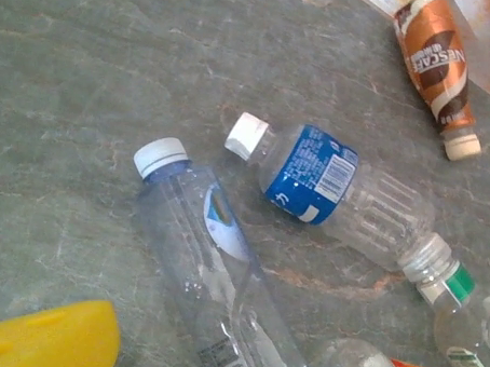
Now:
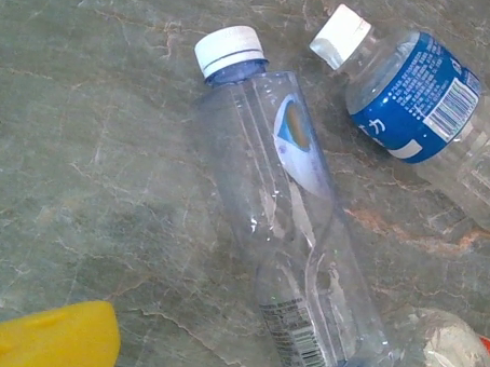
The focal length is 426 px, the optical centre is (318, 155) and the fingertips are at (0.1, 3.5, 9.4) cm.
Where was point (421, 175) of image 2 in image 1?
[329, 234]
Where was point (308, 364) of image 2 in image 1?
out of view
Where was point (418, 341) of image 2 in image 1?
[334, 366]
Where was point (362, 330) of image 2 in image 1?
[285, 363]
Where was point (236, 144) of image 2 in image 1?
[173, 228]
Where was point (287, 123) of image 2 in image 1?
[213, 206]
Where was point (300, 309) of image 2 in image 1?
[228, 346]
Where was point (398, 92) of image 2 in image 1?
[291, 170]
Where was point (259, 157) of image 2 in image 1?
[190, 234]
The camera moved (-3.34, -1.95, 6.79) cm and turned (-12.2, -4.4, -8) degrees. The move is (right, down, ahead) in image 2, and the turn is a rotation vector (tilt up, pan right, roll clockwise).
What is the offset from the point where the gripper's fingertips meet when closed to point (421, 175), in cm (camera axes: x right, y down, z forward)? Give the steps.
In image 1: (329, 234)
Lens distortion: small
Corrected for the turn = (329, 234) rotated by (12.2, 4.4, 8) degrees = (357, 146)
Parallax in x = 357 - 421 = -64 px
Pixels from centre = 357 - 318 = 39 px
Depth = (focal length * move right - pixels from centre * move ahead) / parallax = (426 * (-3.34) - 39 * 6.79) / (-64) = (-1422.84 - 264.81) / (-64) = -1687.65 / (-64) = 26.4 cm
Right of the camera = (x - centre x) * depth / focal length = (421 - 318) * 26.4 / 426 = 6.4 cm
Down from the camera = (y - centre y) * depth / focal length = (175 - 155) * 26.4 / 426 = 1.2 cm
Offset = (right, down, depth) - fingertips = (6.4, 1.2, 26.4) - (0.1, 3.5, 9.4) = (6.3, -2.3, 17.0) cm
Between the fingers? no
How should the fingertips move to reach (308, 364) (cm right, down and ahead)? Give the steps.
In image 1: out of view, so can't triangulate
Estimated depth ~ 18.5 cm
Right of the camera = (x - centre x) * depth / focal length = (308 - 318) * 18.5 / 426 = -0.4 cm
Down from the camera = (y - centre y) * depth / focal length = (364 - 155) * 18.5 / 426 = 9.1 cm
Offset = (right, down, depth) - fingertips = (-0.4, 9.1, 18.5) - (0.1, 3.5, 9.4) = (-0.5, 5.6, 9.1) cm
Between the fingers? no
